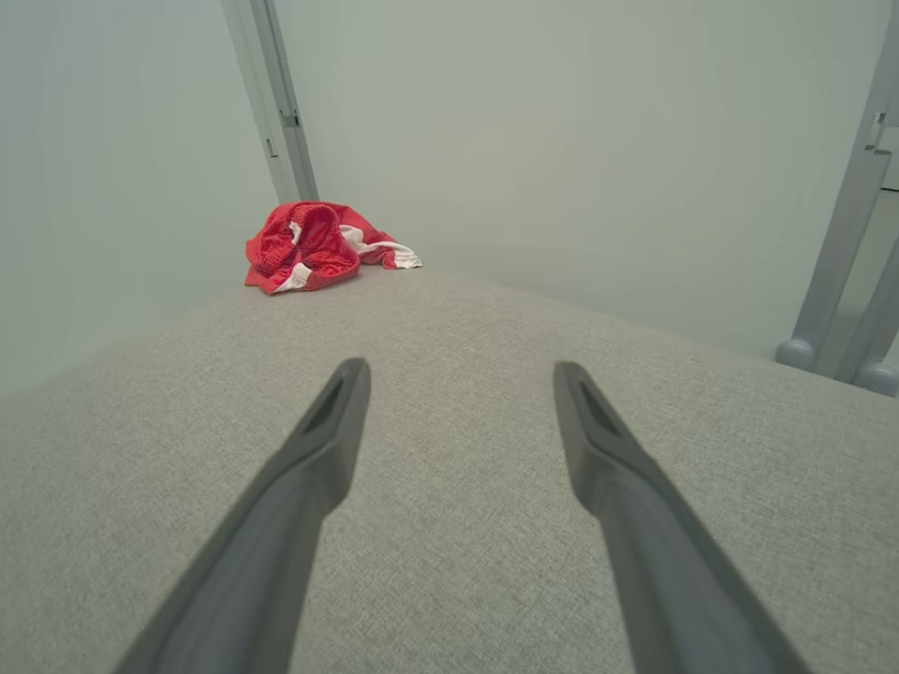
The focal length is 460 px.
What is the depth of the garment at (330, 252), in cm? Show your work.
True size ≈ 9.5 cm
Endpoints: (324, 202), (334, 282)
Size in pixels = √((334 − 324)² + (282 − 202)²) = 81 px
Depth = focal length × true size ÷ size in pixels = 460 × 9.5 ÷ 81 = 54.0 cm
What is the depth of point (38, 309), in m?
0.708
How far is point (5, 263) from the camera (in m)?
0.665
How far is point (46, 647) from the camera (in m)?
0.217
